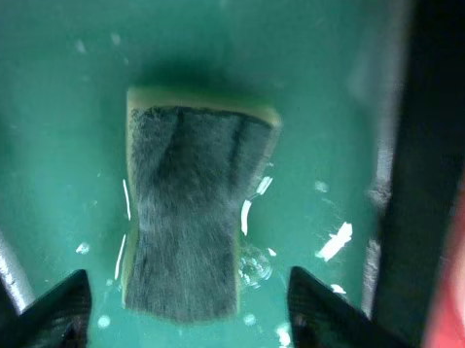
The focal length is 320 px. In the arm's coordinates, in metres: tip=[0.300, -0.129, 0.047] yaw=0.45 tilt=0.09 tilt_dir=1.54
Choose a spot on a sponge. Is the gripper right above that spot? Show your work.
Sponge: at (191, 192)
Spot straight below the gripper: (186, 232)
Error right in the picture ≈ 0.002 m
Error up in the picture ≈ 0.017 m
Picture right, in the arm's axes = (cos(yaw), sin(yaw)) = (cos(0.45), sin(0.45)) = (0.900, 0.435)
Picture up, in the arm's axes = (-sin(yaw), cos(yaw)) = (-0.435, 0.900)
Move = error right × picture right + error up × picture up = 0.002 × (0.900, 0.435) + 0.017 × (-0.435, 0.900) = (-0.006, 0.016) m
New position = tip + move = (0.300, -0.129) + (-0.006, 0.016) = (0.294, -0.113) m
Distance to move = √((-0.006)² + 0.016²) = 0.017 m
Lined up (within 0.02 m)? 0.017 < 0.02, so yes
